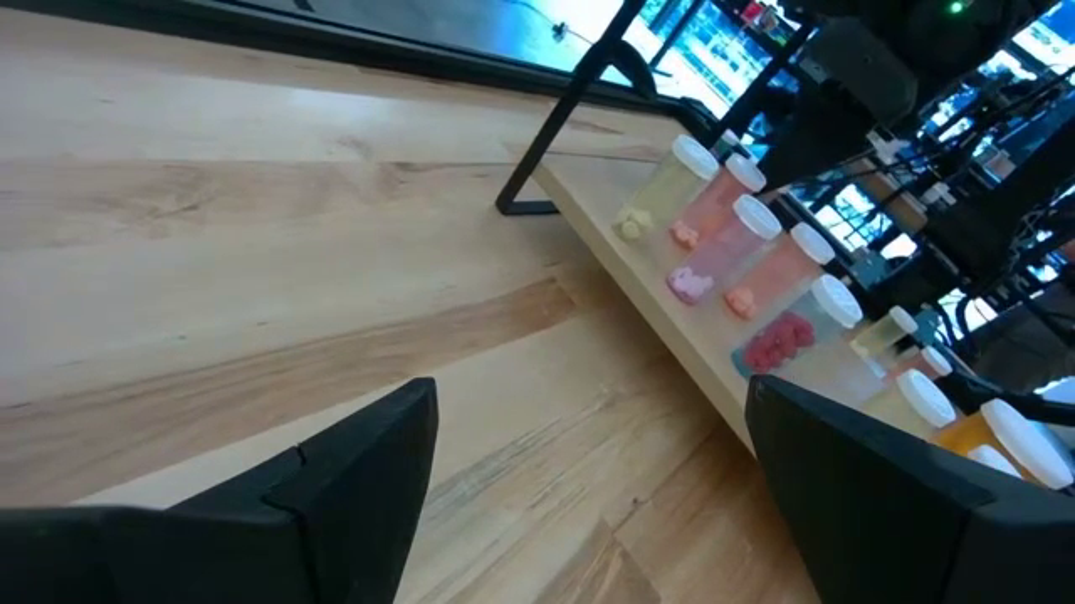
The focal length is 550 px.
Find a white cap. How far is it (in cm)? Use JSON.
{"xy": [833, 296], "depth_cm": 25.3}
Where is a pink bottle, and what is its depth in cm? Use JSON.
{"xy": [718, 262], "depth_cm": 29.0}
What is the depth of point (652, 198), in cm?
29.7
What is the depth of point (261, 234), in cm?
22.8
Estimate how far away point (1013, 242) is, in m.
0.541
